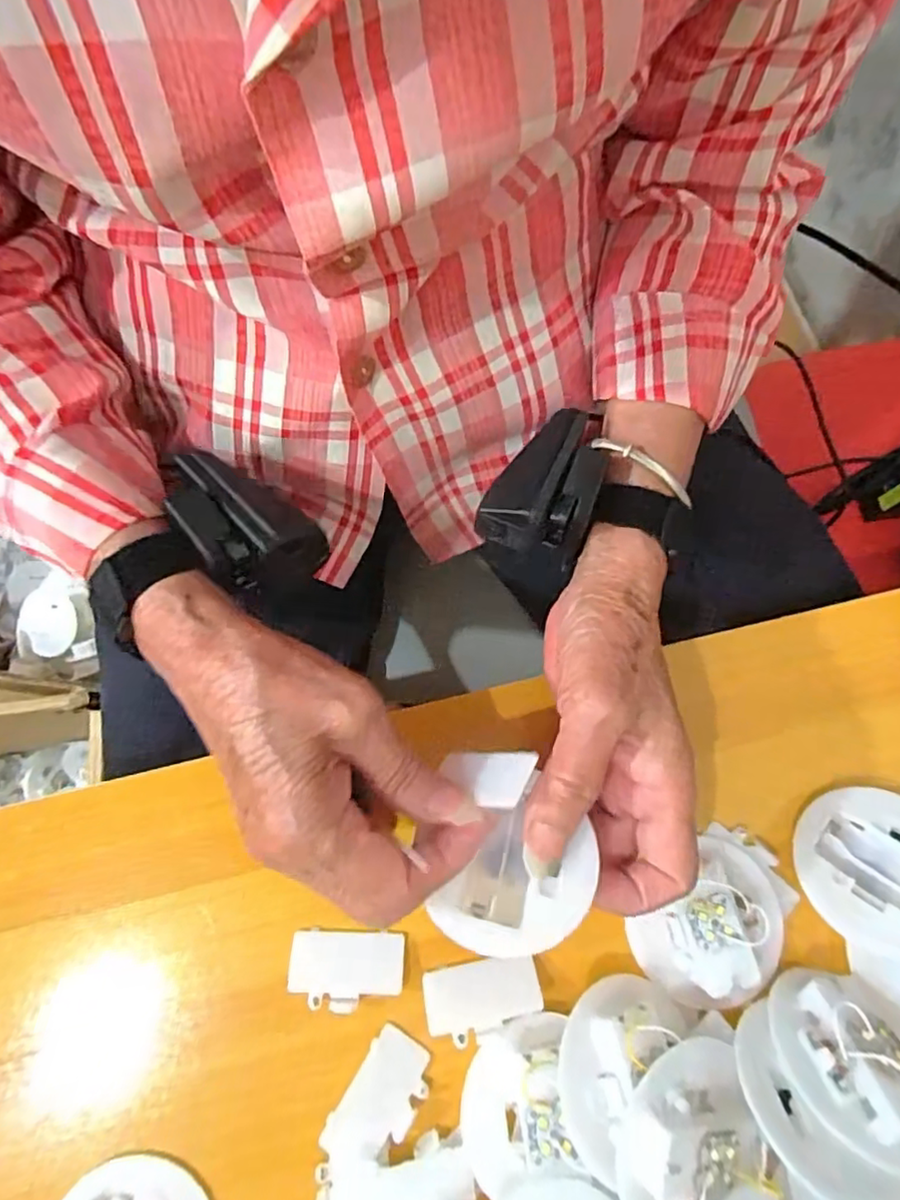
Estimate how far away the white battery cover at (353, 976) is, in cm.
26.3
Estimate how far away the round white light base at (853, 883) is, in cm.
26.7
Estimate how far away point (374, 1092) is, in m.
0.246
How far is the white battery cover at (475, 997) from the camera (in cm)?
25.7
